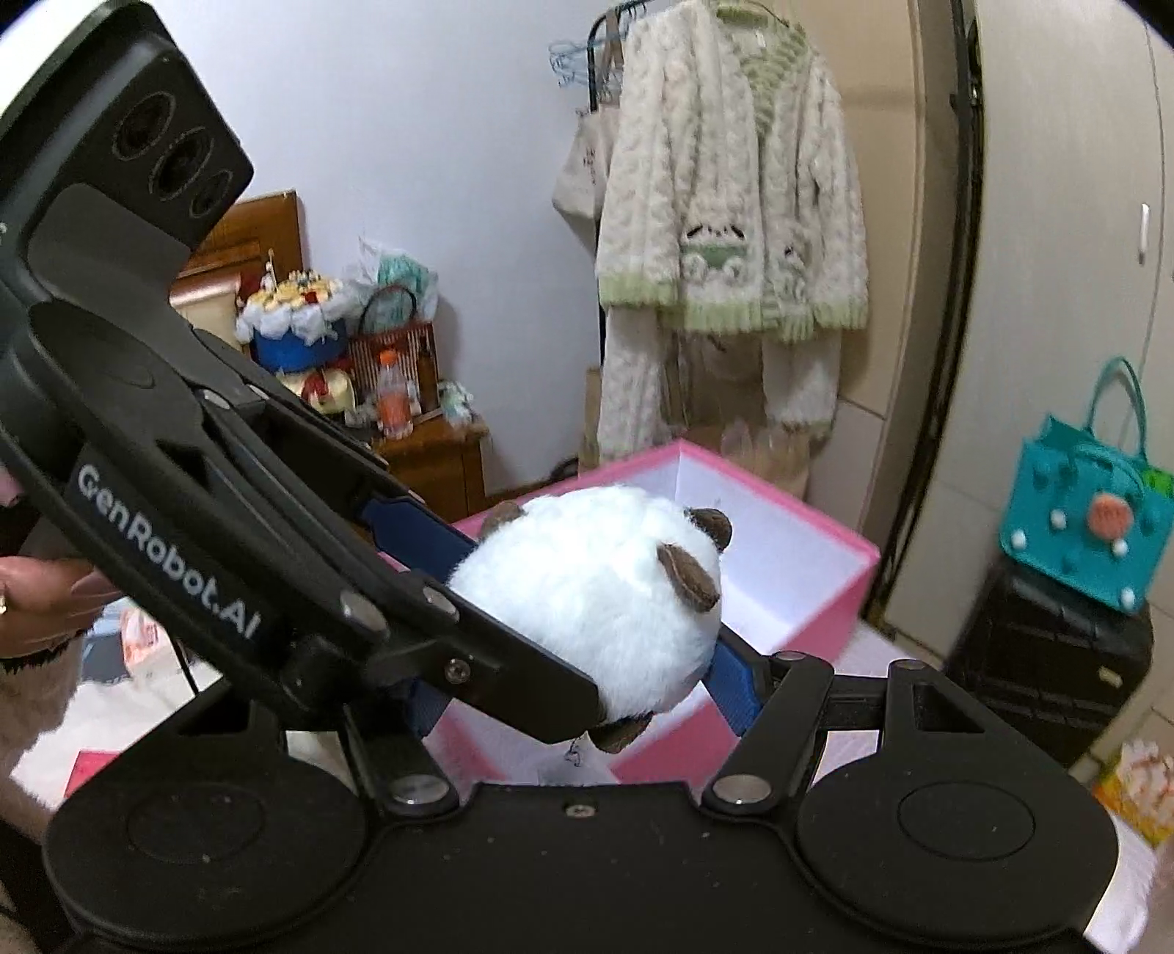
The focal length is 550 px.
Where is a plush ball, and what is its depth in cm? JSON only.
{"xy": [588, 588], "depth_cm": 11.5}
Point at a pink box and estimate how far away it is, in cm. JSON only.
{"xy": [844, 547], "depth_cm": 35.5}
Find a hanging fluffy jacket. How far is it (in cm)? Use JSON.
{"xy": [734, 206], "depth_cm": 78.8}
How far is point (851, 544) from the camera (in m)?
0.349
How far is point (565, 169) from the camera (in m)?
1.231
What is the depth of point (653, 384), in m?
0.984
